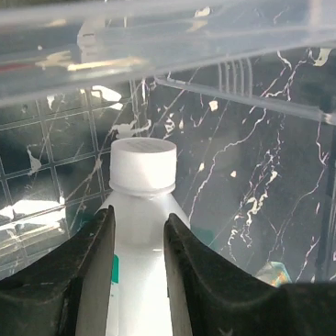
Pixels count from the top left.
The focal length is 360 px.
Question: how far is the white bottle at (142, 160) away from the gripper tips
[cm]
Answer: about 2.6 centimetres

